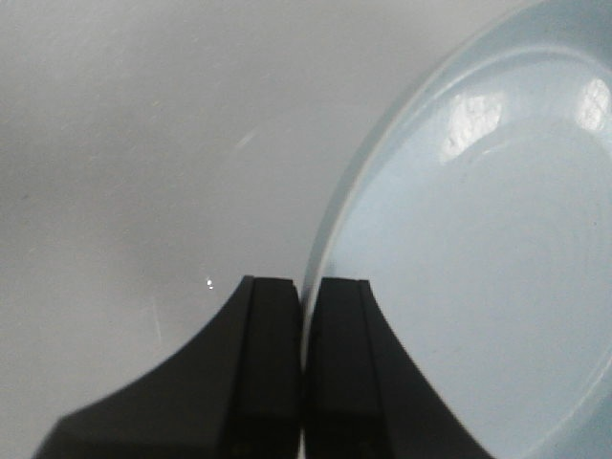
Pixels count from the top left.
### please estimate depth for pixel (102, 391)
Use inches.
Approx. 7.8 inches

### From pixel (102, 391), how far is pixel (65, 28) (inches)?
Approx. 5.8 inches

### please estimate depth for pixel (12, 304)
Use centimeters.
Approx. 18.5 centimeters

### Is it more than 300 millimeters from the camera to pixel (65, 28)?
No

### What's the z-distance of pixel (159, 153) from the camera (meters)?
Approx. 0.198 meters

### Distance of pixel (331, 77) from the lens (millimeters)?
Approx. 220 millimeters

